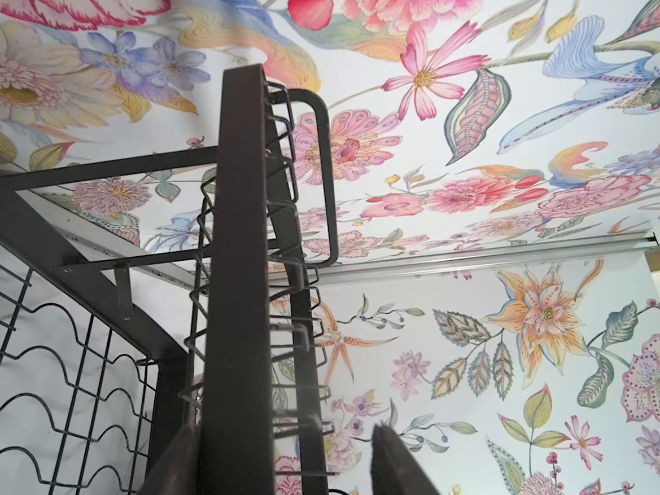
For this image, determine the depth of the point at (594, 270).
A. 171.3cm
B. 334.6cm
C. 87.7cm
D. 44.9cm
C
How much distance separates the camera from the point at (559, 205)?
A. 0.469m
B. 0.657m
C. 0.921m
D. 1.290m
B
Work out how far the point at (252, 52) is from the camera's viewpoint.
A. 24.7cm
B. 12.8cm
A
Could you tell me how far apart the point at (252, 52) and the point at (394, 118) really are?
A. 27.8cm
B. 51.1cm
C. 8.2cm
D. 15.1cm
D
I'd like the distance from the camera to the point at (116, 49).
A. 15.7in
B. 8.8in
B
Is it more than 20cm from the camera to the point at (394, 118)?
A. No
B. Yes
B
